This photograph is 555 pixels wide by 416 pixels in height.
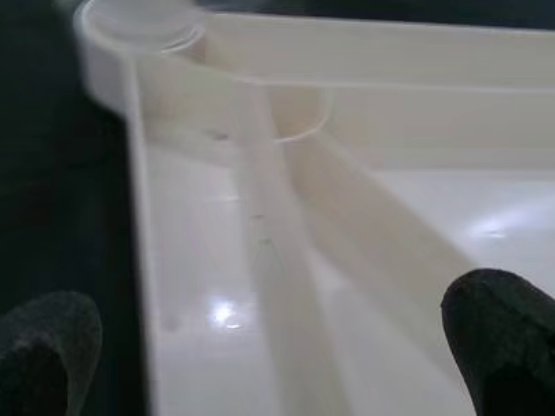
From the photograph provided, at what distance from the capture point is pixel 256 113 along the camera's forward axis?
0.815 ft

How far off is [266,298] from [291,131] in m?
0.096

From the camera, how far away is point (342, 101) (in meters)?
0.269

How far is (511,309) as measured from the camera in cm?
8.3

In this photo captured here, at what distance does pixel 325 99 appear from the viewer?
0.267 m

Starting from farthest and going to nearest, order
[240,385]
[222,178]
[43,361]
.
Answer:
[222,178]
[240,385]
[43,361]

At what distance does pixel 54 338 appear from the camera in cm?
7.7

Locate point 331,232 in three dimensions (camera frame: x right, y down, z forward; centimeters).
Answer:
(2.2, 1.0, 23.0)

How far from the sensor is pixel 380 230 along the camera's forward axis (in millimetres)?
227

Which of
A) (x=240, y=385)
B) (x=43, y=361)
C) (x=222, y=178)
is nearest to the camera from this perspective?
(x=43, y=361)

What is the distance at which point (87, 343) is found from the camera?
0.293 feet

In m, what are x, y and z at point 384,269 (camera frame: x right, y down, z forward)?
(0.041, 0.024, 0.218)

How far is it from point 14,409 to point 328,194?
0.611 feet

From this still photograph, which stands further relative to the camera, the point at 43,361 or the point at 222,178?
the point at 222,178

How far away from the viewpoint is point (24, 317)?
0.259 feet

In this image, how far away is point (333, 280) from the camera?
0.704ft

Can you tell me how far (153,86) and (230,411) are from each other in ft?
0.484

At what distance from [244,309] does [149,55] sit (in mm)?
127

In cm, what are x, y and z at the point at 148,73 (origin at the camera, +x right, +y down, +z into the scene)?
(-5.7, -5.9, 24.5)

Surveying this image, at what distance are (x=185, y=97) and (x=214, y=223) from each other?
0.066 meters

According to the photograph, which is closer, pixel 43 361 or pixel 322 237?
pixel 43 361
